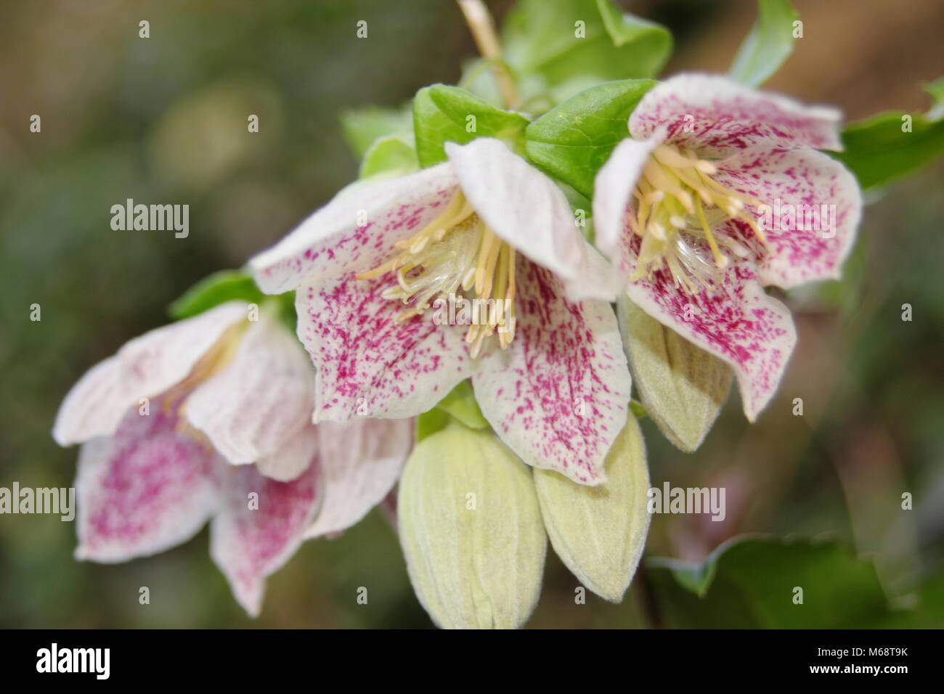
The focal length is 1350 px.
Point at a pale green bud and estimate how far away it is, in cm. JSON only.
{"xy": [471, 531], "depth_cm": 17.5}
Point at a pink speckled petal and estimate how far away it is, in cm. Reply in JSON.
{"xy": [557, 380], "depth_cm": 17.5}
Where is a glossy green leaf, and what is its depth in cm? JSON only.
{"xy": [771, 587], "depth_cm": 21.2}
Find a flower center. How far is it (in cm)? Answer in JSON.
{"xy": [456, 272], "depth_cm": 18.0}
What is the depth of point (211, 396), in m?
0.19
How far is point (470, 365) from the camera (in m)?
0.18
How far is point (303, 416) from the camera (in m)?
0.19
